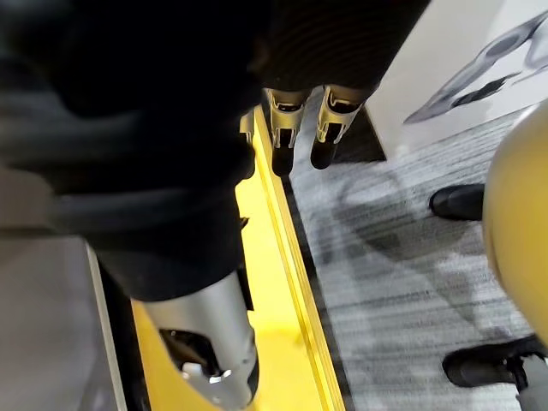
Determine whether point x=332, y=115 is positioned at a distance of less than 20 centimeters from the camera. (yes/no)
yes
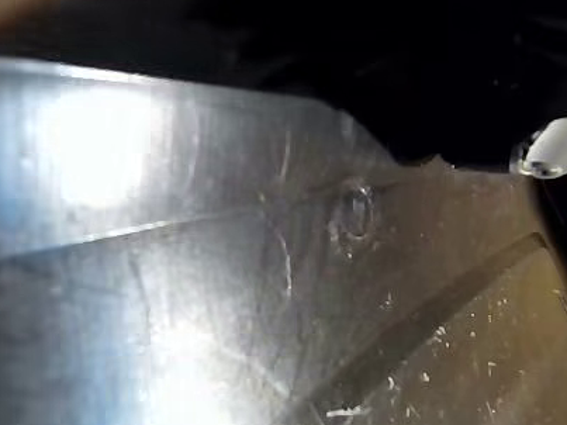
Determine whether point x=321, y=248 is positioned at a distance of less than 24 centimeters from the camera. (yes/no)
yes
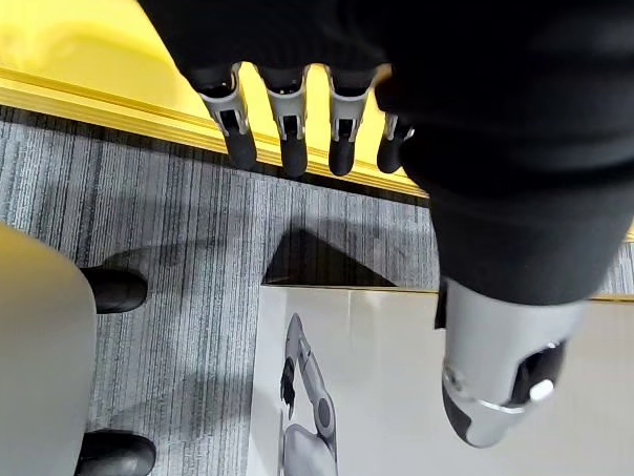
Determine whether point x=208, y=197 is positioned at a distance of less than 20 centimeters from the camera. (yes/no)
no
